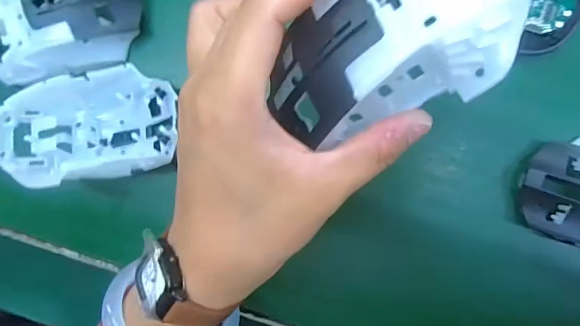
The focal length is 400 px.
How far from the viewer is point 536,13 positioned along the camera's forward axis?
23.6cm

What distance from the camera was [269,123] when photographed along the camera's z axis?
14.7cm

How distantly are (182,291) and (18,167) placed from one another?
158 mm

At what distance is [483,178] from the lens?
0.289 meters

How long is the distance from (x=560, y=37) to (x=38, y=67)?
0.341 meters

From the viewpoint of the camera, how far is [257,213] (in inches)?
5.89

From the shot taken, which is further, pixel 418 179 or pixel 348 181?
pixel 418 179

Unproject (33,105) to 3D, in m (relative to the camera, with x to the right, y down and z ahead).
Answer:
(-0.164, -0.037, 0.276)

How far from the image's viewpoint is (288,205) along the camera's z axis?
150 mm

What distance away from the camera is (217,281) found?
167 mm

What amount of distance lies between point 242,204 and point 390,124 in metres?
0.064

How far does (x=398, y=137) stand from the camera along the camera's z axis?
0.156 m

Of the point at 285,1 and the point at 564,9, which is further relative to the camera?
the point at 564,9

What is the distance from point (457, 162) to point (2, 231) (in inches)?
13.31

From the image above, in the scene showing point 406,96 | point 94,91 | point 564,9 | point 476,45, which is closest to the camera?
point 476,45

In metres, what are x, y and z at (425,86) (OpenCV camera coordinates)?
(0.053, -0.029, 0.150)

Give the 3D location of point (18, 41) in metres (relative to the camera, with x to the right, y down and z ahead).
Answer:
(-0.173, -0.079, 0.274)

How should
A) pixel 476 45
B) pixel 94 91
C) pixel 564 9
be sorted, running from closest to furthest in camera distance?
pixel 476 45 → pixel 564 9 → pixel 94 91

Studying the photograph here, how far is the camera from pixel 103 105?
0.286 meters

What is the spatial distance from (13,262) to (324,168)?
0.270 meters

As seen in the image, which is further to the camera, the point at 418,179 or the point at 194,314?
the point at 418,179

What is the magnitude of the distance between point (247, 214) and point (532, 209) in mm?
184

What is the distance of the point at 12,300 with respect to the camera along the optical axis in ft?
1.020
